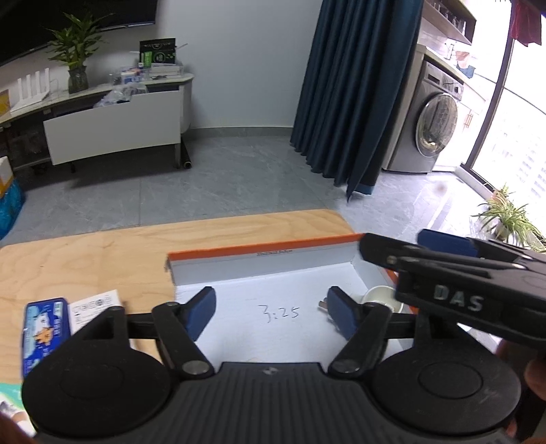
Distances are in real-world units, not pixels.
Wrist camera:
Distance (the point at [342, 26], the point at [268, 209]) ... 101.9 cm.
camera range to the point at [291, 337] ... 23.6 cm.
proximity winner the point at [231, 347] vs the point at [412, 200] ... The point at [231, 347].
the point at [419, 169] depth (from camera) ... 165.4 cm.
lens-to-point at [342, 26] distance ... 92.6 cm.
less depth (the point at [268, 209] vs the point at [342, 282]) ... The point at [342, 282].
the point at [231, 347]–the point at [419, 169] distance ... 193.5 cm.
